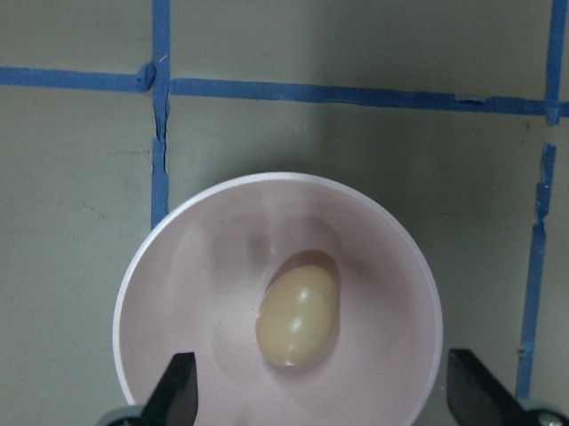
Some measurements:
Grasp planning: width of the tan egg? 4.4 centimeters
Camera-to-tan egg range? 22.0 centimeters
